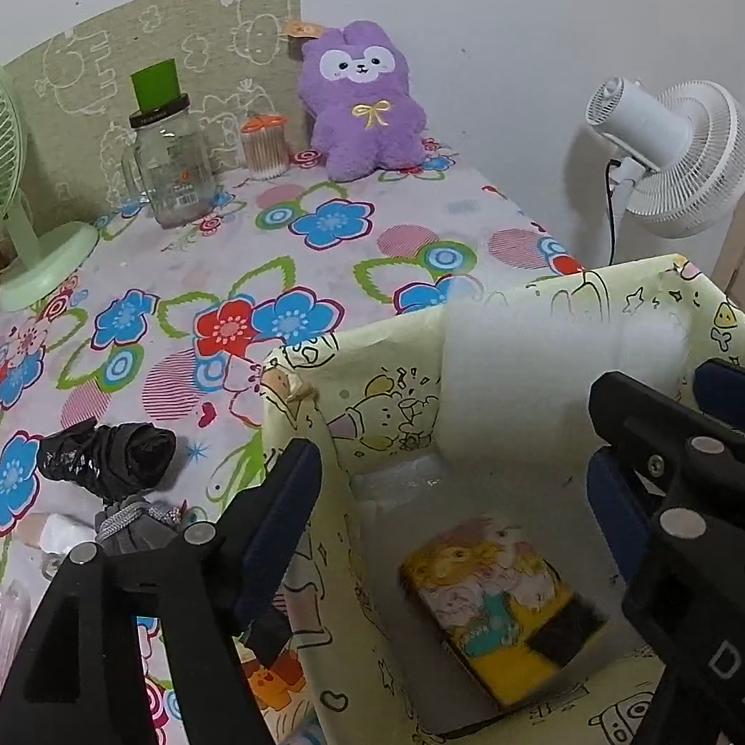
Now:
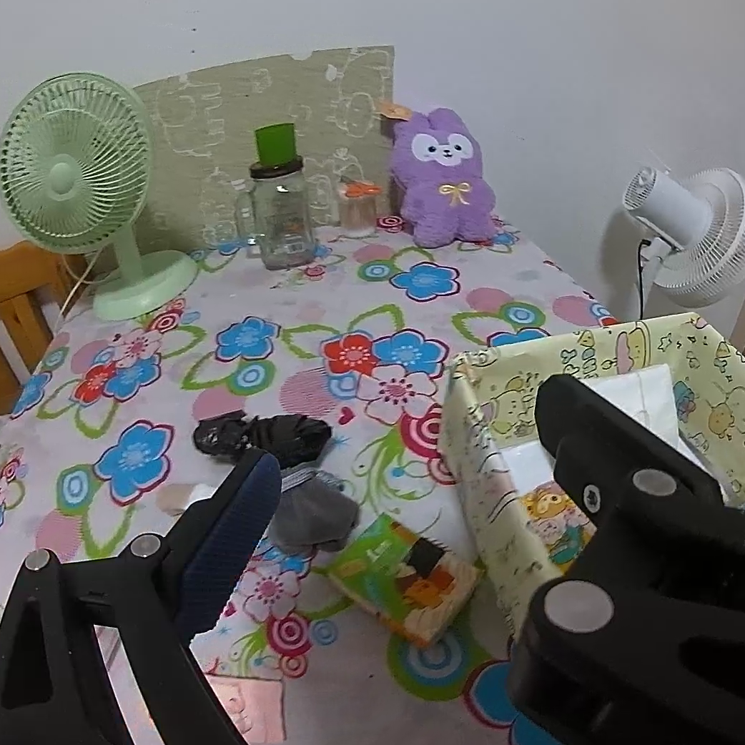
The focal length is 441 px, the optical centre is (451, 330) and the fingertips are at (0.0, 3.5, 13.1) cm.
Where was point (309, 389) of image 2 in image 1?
[174, 379]
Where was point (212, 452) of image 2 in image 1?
[54, 477]
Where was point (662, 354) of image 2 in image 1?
[629, 319]
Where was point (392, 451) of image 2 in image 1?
[255, 464]
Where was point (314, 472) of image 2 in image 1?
[145, 508]
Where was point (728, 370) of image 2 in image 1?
[733, 349]
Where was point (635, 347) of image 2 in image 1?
[583, 313]
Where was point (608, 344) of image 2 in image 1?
[536, 311]
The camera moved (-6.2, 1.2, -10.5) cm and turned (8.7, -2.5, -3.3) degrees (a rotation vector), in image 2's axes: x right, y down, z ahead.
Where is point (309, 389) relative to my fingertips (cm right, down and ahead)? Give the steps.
Match in image 1: (174, 379)
Lens distortion: too large to triangulate
Depth by eye ~ 36.9 cm
Right of the camera ~ -12.4 cm
Down from the camera ~ 5.1 cm
From the fingertips = (right, down, depth) - fingertips = (-12.4, 5.1, 36.9) - (0.0, 3.5, 13.1) = (-12.4, 1.6, 23.8) cm
Between the fingers? no
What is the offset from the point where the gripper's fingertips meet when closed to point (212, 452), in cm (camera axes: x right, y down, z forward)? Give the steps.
Match in image 1: (54, 477)
Lens distortion: too large to triangulate
Depth by eye ~ 26.7 cm
Right of the camera ~ -16.7 cm
Down from the camera ~ 8.5 cm
From the fingertips = (right, down, depth) - fingertips = (-16.7, 8.5, 26.7) - (0.0, 3.5, 13.1) = (-16.7, 5.0, 13.6) cm
Between the fingers? no
